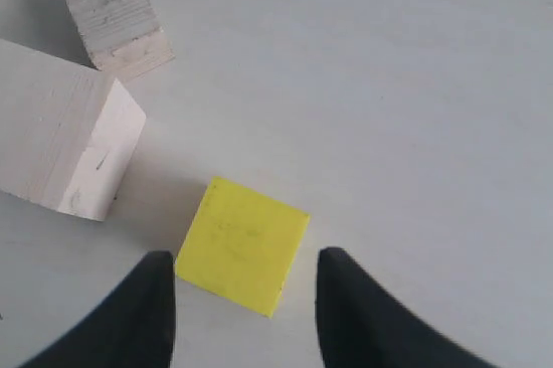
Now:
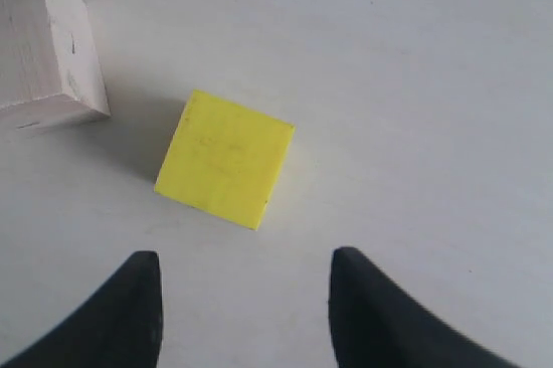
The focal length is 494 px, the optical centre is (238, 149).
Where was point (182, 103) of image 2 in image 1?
[202, 185]
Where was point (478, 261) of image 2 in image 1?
[493, 359]
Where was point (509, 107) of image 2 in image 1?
[519, 203]
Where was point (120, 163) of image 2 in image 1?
[138, 242]
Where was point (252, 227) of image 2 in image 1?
[267, 315]
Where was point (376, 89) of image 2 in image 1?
[389, 180]
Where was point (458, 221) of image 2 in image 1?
[472, 316]
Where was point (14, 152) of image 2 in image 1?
[38, 227]
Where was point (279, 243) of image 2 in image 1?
[291, 331]
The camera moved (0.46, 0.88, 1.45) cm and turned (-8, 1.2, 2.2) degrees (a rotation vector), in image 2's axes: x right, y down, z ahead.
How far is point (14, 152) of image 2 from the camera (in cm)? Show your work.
Match in image 1: (38, 227)
Lens distortion: small
With the camera's turn undone = (38, 227) rotated by (8, -1.2, -2.2) degrees = (30, 166)
Shift in x = 30 - 14 = 16 px
Pixels from centre = 30 - 238 = -208 px
Depth = (focal length * move right - pixels from centre * move ahead) / shift = (494 * 0.46 - (-208) * 1.45) / 16 = (227.24 - (-301.6)) / 16 = 528.84 / 16 = 33.1 cm
